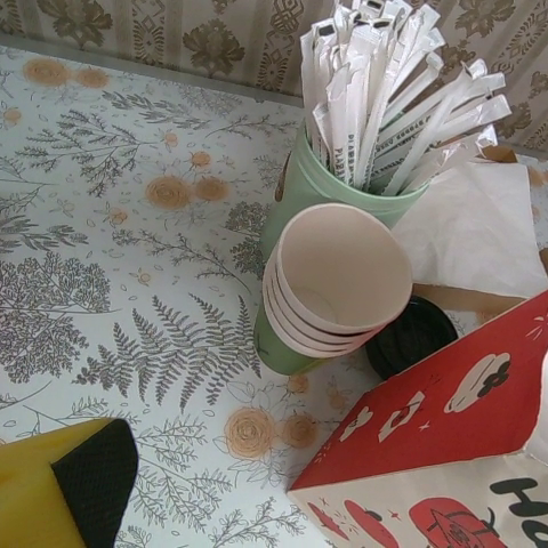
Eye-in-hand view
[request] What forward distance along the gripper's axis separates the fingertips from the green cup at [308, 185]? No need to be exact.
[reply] 248 millimeters
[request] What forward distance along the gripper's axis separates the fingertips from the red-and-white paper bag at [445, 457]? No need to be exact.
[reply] 53 millimeters
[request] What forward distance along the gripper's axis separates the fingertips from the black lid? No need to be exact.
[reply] 300 millimeters
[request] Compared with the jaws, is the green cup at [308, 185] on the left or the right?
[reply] left
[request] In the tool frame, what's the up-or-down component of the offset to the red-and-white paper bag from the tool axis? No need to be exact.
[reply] down by 65 millimeters
